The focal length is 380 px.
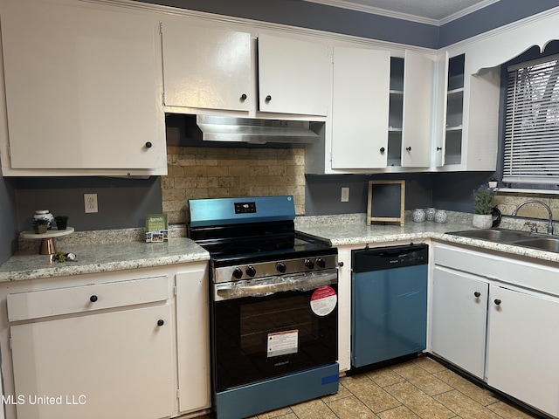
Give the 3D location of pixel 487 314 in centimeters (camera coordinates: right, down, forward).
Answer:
(125, 63, 227)

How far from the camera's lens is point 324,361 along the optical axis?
7.59ft

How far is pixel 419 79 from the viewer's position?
2.86 metres

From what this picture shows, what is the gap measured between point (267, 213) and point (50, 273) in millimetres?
1319

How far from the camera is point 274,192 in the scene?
9.14 ft

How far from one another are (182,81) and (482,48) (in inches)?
81.4

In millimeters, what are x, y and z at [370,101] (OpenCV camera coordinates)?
(649, -767, 2691)

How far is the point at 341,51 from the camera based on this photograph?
8.48 ft

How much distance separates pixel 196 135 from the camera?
2.30m

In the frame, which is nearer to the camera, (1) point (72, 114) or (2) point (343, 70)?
(1) point (72, 114)

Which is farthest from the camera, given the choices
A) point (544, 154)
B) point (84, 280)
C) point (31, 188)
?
point (544, 154)

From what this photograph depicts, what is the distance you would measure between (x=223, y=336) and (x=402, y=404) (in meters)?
1.15

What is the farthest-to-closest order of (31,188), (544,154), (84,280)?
1. (544,154)
2. (31,188)
3. (84,280)

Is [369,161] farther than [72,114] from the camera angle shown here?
Yes

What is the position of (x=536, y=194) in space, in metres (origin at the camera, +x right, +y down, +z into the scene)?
(1.76, -0.10, 2.59)

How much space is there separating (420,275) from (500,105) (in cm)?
142

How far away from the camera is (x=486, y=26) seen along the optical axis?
2691 millimetres

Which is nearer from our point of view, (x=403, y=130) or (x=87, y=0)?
(x=87, y=0)

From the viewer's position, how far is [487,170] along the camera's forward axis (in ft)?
9.36

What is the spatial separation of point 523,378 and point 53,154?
109 inches

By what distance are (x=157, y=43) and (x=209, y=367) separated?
1.81m

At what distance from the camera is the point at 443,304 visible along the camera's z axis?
2594 mm

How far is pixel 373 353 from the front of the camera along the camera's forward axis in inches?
99.2
